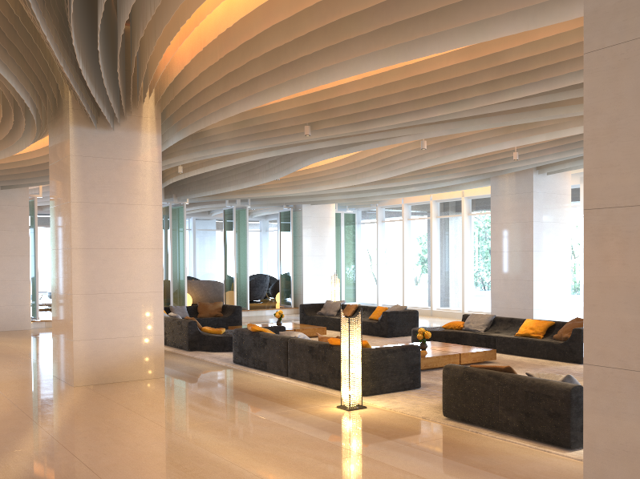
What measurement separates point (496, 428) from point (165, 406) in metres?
3.88

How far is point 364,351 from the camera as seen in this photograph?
863cm

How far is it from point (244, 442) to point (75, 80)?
4172 millimetres

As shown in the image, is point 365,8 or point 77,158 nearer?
point 365,8

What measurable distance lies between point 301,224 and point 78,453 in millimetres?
16831

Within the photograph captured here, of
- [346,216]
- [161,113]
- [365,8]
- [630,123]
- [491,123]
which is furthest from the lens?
[346,216]

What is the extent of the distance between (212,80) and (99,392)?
4230 mm

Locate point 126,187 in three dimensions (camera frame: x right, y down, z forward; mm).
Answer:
(-2701, -726, 10307)

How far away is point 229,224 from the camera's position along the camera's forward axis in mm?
22387

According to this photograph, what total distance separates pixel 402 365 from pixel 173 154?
257 inches

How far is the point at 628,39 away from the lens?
265 cm

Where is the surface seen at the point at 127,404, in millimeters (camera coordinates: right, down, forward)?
(-2275, 1956, 8551)

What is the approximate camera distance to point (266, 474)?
5.56 metres

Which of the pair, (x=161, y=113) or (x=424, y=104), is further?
(x=161, y=113)

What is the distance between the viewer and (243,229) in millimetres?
22421

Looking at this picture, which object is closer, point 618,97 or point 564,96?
point 618,97

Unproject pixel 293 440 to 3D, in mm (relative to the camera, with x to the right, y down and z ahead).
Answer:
(-244, 1884, 6620)

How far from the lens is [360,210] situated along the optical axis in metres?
24.7

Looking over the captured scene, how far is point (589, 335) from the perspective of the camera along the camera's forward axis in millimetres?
2762

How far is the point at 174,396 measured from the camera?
895 centimetres

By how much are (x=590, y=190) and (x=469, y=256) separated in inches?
695

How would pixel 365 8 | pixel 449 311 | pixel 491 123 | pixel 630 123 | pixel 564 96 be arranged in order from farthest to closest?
pixel 449 311 → pixel 491 123 → pixel 564 96 → pixel 365 8 → pixel 630 123

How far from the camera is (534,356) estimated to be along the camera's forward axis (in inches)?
460
